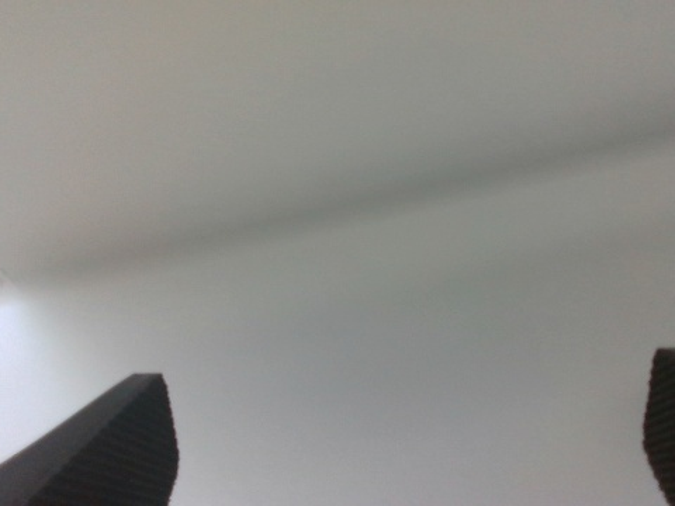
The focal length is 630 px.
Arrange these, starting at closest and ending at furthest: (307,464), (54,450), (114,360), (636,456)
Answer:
(54,450)
(636,456)
(307,464)
(114,360)

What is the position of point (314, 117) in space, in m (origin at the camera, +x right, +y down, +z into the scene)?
(-0.022, -0.131, 0.618)

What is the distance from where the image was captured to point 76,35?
0.545 m

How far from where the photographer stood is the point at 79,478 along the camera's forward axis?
0.090 m

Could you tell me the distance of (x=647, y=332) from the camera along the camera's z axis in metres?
0.463

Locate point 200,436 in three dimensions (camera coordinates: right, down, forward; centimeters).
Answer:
(-9.7, 13.0, 46.2)

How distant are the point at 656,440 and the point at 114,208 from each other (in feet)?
2.021

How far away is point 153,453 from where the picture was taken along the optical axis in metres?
0.112

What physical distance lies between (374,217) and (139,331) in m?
0.236

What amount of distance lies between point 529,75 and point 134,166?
39.2 centimetres

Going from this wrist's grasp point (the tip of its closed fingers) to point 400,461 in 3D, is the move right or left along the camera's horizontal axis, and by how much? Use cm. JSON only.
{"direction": "right", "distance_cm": 2.8}

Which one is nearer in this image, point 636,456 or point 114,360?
point 636,456

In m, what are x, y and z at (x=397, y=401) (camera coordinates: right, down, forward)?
(0.043, 0.106, 0.450)

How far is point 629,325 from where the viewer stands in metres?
0.470

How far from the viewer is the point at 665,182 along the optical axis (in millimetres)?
590

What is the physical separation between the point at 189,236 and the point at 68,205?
117 mm

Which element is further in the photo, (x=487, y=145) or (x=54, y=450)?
(x=487, y=145)

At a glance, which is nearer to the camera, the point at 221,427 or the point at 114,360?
the point at 221,427

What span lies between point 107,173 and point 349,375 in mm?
323

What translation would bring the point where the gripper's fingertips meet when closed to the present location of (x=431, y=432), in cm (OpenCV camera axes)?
(5.0, 9.2, 30.8)

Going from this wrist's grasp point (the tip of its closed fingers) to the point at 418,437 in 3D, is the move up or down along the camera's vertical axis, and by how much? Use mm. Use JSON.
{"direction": "down", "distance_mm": 95}

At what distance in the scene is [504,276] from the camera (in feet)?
1.737

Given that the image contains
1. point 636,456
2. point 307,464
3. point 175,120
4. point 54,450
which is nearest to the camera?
point 54,450

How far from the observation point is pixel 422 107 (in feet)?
2.044

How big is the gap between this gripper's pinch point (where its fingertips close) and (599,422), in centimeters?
33.9

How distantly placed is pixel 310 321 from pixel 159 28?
0.902 feet

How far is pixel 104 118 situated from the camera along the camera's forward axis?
0.595 m
